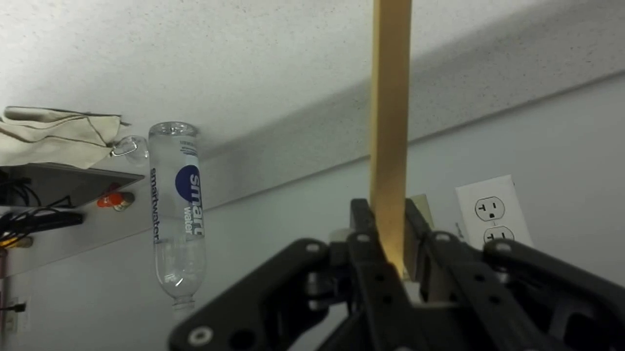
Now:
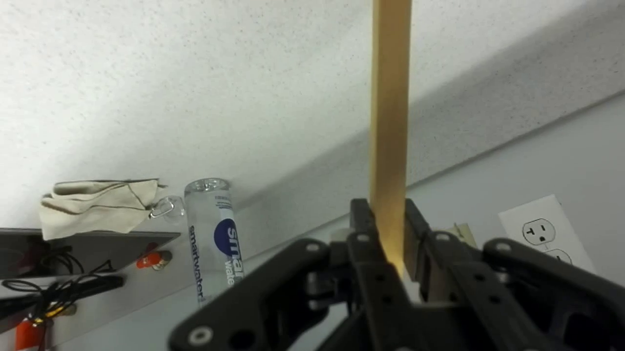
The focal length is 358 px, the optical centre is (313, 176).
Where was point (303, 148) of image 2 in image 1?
[276, 102]
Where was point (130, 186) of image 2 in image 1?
[89, 119]
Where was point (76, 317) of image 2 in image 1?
[31, 249]
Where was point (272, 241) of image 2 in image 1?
[236, 193]
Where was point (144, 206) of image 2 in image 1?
[105, 143]
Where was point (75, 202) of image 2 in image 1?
[29, 129]
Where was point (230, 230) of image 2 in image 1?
[193, 177]
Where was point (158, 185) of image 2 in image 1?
[120, 122]
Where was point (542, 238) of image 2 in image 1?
[491, 214]
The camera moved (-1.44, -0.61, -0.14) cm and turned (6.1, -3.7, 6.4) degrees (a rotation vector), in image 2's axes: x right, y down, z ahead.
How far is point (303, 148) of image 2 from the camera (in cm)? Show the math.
Match in image 1: (276, 102)
Lens distortion: small
Corrected for the turn = (276, 102) rotated by (-6.1, 3.7, -6.4) degrees = (294, 144)
Disparity in x = 294 - 303 = -9 px, too small to triangulate
Depth by eye ≈ 59.1 cm
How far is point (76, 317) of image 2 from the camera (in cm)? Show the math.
Match in image 1: (31, 249)
Lens distortion: small
Corrected for the turn = (31, 249) rotated by (-6.1, 3.7, -6.4) degrees = (70, 315)
Disparity in x = 70 - 76 = -6 px, too small to triangulate
Depth by eye ≈ 123.4 cm
